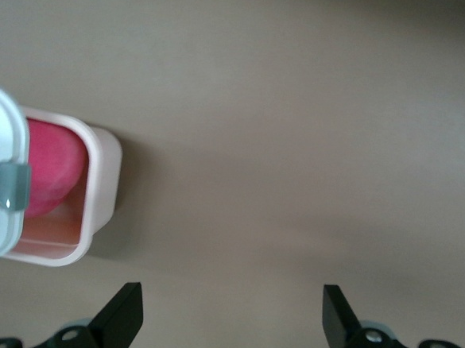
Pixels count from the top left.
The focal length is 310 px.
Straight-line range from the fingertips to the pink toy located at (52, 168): 41.5 cm.
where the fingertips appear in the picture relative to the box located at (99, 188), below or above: Below.
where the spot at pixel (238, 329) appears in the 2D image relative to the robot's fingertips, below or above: Below.
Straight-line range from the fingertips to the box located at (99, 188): 40.1 cm.
